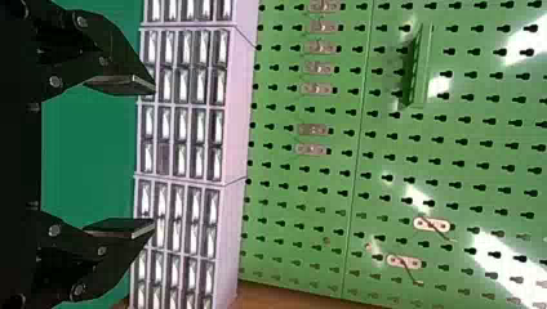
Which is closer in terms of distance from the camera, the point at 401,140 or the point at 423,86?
the point at 423,86

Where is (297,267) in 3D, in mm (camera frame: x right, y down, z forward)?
(59, 289, 729)

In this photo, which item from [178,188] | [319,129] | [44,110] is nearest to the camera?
[44,110]

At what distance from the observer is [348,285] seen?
27.69 inches

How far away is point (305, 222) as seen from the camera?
2.355 feet

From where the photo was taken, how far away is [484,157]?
0.617m

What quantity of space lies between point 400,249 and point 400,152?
0.235m

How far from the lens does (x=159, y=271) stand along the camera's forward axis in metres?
0.633

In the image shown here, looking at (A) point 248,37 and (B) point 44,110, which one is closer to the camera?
(B) point 44,110

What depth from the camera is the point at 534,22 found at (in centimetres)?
57.9

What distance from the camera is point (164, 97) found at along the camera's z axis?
0.608m

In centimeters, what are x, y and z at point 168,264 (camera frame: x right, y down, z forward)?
(-24.3, 24.6, 63.2)

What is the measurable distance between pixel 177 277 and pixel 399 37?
29.44 inches

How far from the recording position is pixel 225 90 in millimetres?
577

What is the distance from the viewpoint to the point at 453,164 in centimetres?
65.6

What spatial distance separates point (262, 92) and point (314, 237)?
1.307ft

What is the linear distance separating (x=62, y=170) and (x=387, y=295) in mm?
746

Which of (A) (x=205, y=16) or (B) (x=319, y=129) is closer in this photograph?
(A) (x=205, y=16)

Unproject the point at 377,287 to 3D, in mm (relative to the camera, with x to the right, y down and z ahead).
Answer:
(255, 325, 687)

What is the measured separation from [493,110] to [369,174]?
300mm

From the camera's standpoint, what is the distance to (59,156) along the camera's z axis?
0.461m

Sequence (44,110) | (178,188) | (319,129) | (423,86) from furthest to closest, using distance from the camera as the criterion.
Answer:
(319,129), (178,188), (423,86), (44,110)

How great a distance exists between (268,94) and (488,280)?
677mm
